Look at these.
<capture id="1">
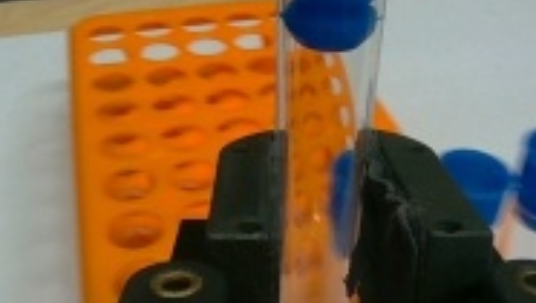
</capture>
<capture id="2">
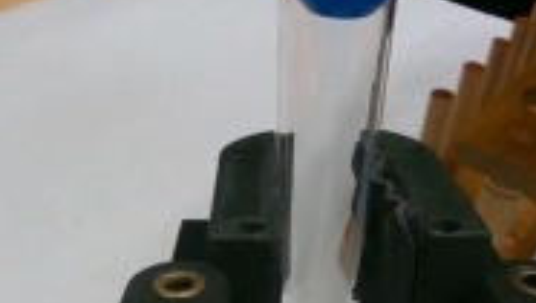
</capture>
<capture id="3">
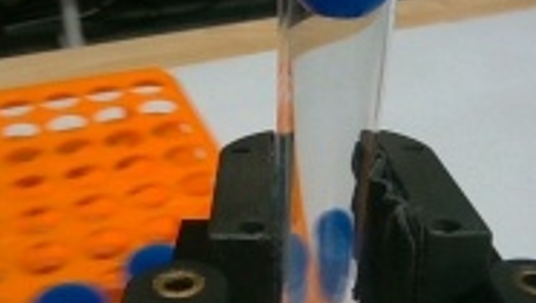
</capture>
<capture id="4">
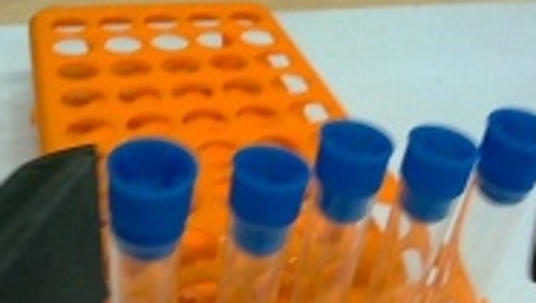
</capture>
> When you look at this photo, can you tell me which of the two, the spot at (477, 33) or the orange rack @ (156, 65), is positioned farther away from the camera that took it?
the spot at (477, 33)
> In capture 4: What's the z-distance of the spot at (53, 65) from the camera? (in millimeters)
274 mm
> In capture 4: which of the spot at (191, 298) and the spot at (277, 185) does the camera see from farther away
the spot at (191, 298)
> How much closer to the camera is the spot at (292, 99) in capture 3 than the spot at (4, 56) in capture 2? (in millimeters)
320 mm
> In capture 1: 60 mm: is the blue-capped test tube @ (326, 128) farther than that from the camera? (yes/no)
yes
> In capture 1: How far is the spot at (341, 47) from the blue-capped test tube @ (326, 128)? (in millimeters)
11 mm
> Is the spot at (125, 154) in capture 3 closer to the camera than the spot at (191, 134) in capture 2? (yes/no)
yes
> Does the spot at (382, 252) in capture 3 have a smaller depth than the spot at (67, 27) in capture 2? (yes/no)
yes
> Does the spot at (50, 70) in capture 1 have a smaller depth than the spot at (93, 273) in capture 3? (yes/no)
no
